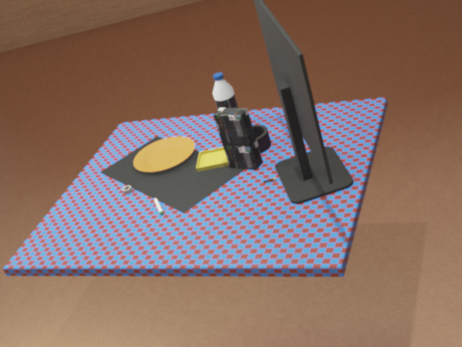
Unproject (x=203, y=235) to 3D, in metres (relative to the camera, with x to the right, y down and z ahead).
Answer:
(-0.068, 0.156, 1.803)

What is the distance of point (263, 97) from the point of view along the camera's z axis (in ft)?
12.503

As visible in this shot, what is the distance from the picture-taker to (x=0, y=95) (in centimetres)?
497.1

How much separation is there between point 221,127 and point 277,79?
0.203 m

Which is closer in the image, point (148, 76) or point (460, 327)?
point (460, 327)

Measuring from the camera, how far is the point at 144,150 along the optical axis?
225.4 cm

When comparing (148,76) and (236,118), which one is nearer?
(236,118)

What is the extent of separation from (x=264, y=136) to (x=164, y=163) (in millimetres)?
327

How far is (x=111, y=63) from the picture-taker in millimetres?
4902

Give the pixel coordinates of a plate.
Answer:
[164,154]

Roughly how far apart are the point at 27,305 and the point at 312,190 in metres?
1.499

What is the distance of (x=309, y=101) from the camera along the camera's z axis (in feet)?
4.960

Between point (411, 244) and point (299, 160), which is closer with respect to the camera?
point (299, 160)

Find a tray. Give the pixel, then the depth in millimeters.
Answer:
[211, 159], 2110 millimeters

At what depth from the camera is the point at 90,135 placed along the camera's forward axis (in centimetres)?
400.7

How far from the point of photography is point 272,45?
72.00 inches

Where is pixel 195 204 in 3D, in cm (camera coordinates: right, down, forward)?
(-9.7, 8.5, 193.2)

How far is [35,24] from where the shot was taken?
224.98 inches

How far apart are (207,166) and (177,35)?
3131 millimetres
